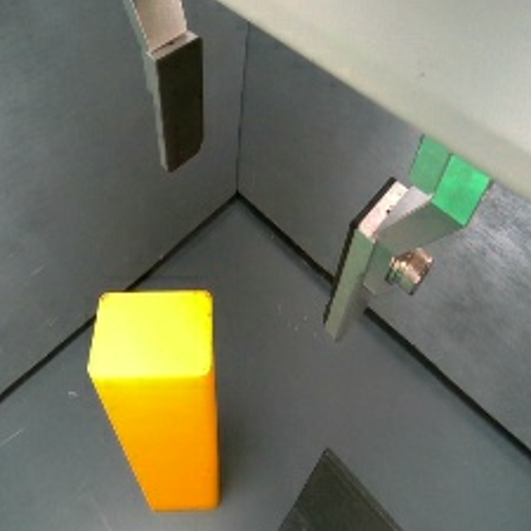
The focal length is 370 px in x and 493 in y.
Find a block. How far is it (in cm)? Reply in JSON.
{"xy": [152, 357], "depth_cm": 14.9}
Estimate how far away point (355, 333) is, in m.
0.34
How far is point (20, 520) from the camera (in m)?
0.26
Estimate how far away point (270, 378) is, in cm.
31.5
